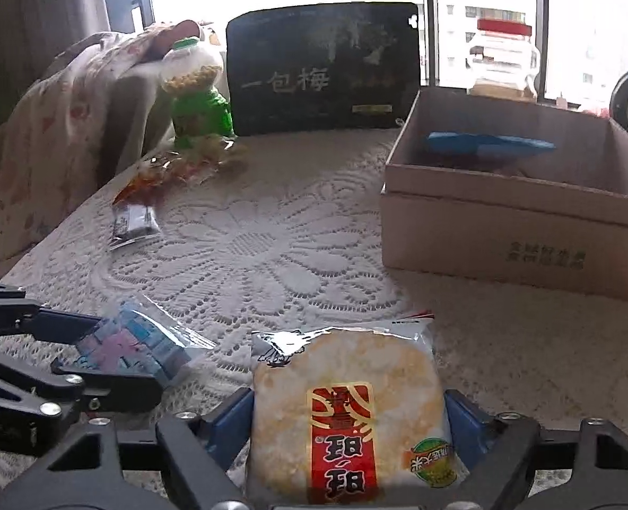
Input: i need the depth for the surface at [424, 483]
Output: 9.5 centimetres
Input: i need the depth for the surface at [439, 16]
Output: 200.2 centimetres
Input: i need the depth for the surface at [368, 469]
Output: 10.0 centimetres
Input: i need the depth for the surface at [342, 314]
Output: 26.7 centimetres
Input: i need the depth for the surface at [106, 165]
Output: 54.4 centimetres
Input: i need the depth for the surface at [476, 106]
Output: 38.9 centimetres
